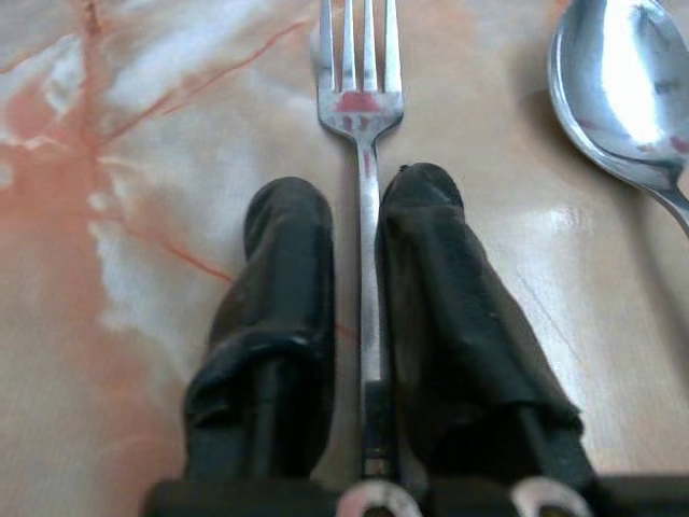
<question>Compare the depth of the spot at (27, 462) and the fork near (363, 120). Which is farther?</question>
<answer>Farther: the fork near (363, 120)</answer>
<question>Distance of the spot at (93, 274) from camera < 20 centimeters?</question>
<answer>Yes.</answer>
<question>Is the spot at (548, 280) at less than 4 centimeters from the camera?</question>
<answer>No.</answer>
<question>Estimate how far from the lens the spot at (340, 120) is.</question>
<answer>Roughly 12 centimeters from the viewpoint.</answer>
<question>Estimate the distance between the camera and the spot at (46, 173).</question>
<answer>Roughly 11 centimeters from the viewpoint.</answer>
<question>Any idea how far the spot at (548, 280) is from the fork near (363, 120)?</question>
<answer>That's roughly 6 centimeters.</answer>
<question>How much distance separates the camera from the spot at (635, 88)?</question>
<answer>It's 11 centimeters away.</answer>
